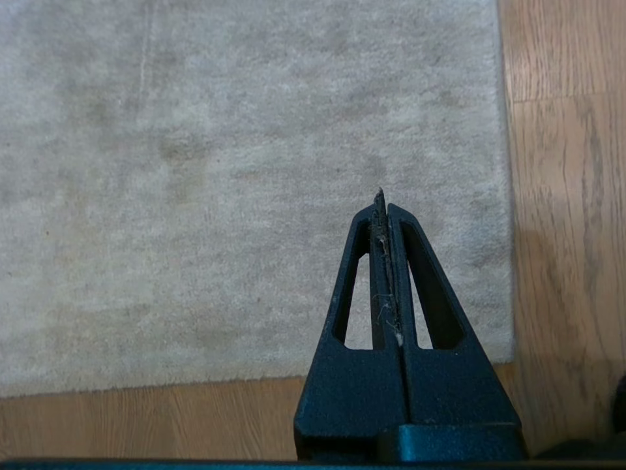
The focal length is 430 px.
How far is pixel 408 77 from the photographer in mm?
534

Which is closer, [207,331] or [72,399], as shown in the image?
[207,331]

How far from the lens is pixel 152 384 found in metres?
0.616

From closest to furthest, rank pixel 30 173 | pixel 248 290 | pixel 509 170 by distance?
pixel 509 170 → pixel 248 290 → pixel 30 173

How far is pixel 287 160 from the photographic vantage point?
22.19 inches

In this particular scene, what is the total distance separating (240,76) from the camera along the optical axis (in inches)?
22.28

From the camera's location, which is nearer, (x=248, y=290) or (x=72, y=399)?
(x=248, y=290)

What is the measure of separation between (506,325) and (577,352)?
10.7 cm

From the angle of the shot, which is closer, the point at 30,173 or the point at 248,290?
the point at 248,290

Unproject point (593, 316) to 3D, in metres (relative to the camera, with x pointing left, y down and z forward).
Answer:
(-0.370, 0.107, 0.524)

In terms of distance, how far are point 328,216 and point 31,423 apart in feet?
1.815

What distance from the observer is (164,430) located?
0.626 meters

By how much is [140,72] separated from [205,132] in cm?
12.0

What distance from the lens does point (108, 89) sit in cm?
59.3

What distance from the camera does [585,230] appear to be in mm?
519

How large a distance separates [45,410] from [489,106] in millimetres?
769

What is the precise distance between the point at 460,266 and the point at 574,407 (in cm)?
25.0

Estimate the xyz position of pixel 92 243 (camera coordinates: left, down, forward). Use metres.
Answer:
(0.309, 0.012, 0.613)

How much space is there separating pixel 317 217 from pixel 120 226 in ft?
0.903

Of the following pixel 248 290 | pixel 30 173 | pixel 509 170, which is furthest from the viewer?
pixel 30 173

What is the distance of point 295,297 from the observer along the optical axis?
572 mm

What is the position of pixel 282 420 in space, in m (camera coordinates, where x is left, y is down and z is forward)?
(0.044, 0.263, 0.597)

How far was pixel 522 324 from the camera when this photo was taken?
0.539 m
